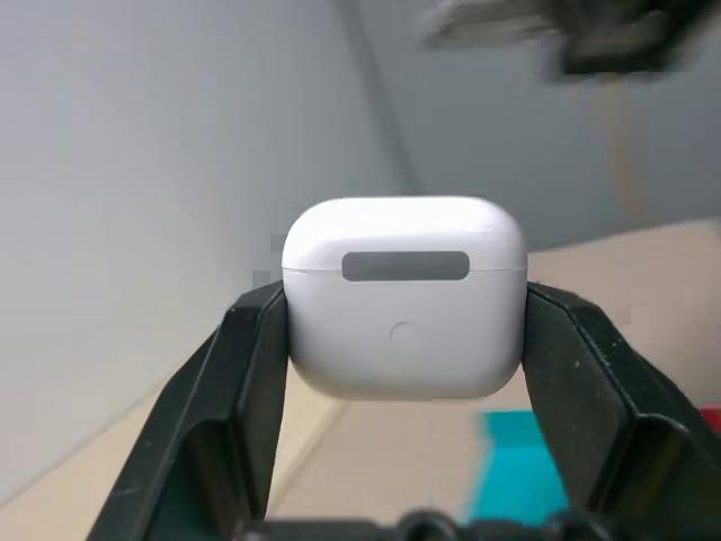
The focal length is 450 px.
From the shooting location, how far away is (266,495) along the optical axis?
73 millimetres

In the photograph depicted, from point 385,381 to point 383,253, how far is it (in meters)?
0.026

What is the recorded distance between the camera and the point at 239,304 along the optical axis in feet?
0.271

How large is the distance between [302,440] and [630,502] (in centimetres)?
40.0

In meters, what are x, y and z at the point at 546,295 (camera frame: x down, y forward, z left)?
(0.004, 0.083, -0.035)

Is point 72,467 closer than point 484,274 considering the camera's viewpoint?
No

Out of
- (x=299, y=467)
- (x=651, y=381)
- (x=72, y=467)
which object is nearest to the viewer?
(x=651, y=381)

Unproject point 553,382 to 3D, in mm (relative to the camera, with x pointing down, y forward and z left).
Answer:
(19, 78, -34)

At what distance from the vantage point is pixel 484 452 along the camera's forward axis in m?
0.320

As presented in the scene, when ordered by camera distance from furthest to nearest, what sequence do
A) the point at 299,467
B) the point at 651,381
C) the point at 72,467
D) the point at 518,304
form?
1. the point at 72,467
2. the point at 299,467
3. the point at 518,304
4. the point at 651,381

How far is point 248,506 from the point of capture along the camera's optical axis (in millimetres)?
67

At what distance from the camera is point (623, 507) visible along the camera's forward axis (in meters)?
0.065

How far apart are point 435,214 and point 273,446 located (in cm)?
5.2

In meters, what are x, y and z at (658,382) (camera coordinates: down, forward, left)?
(0.016, 0.062, -0.042)

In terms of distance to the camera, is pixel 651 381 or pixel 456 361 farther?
pixel 456 361

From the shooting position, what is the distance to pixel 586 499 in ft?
0.224

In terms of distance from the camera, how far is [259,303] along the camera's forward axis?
0.270 feet

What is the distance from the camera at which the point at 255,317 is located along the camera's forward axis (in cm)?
7.7

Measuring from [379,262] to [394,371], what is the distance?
0.023 metres

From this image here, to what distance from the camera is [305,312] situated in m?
0.089

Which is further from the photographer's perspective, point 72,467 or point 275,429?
point 72,467
